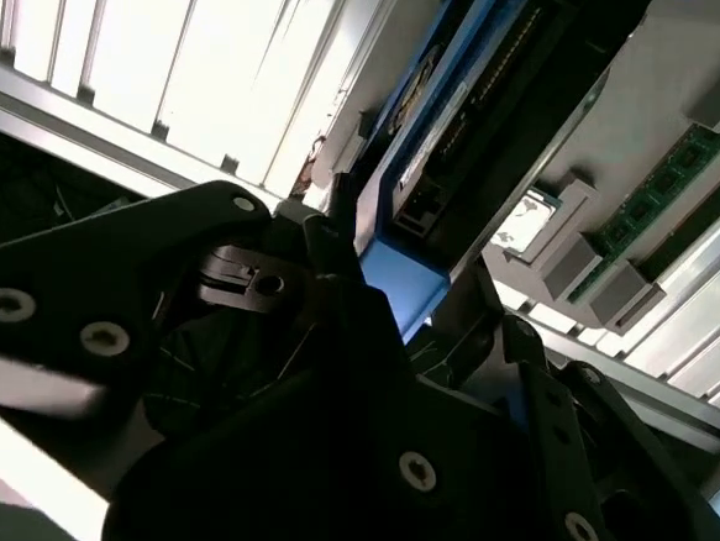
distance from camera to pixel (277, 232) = 11cm
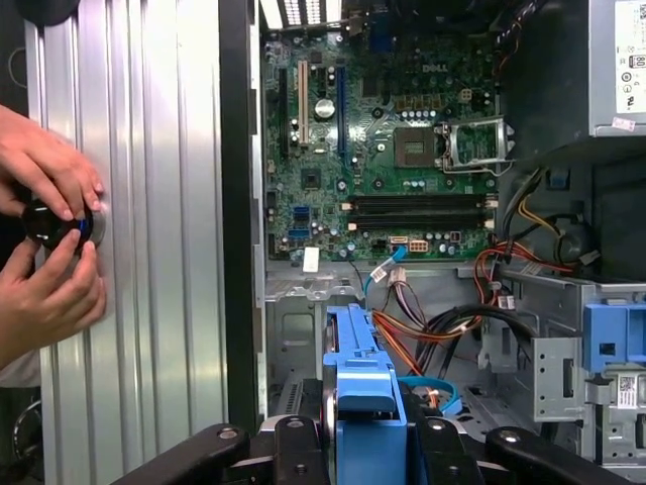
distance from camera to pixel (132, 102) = 45cm
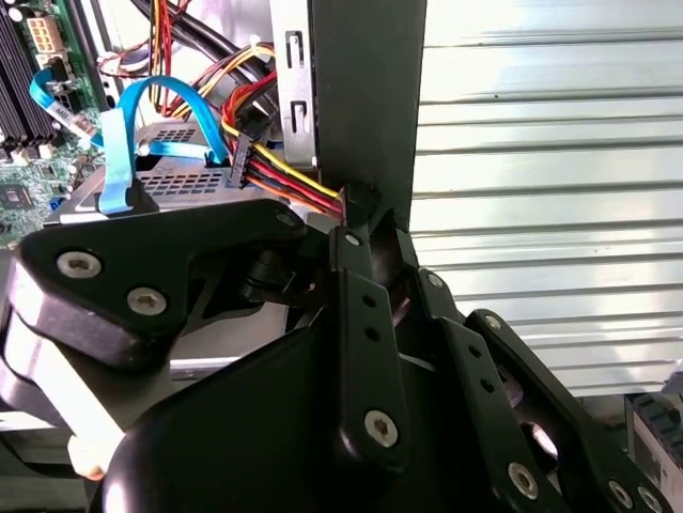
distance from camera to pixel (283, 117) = 15cm
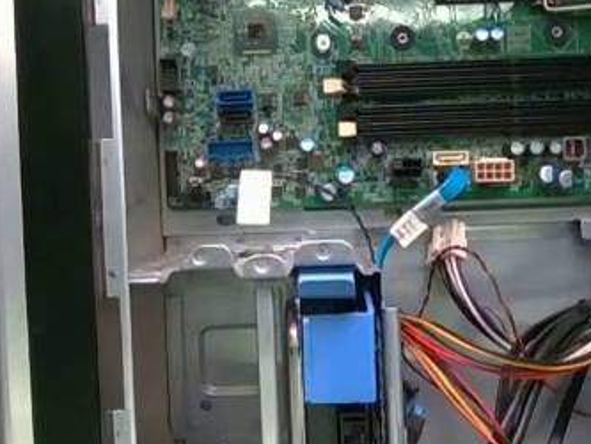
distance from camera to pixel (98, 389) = 19cm
